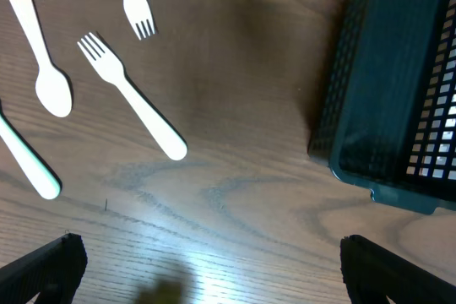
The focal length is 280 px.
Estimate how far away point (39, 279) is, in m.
0.077
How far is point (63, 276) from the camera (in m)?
0.088
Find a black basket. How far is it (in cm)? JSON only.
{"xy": [393, 140], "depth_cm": 30.2}
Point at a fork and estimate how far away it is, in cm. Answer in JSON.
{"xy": [106, 63], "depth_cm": 29.1}
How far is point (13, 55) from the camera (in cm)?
29.1
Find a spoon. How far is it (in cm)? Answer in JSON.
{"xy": [53, 93], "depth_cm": 28.9}
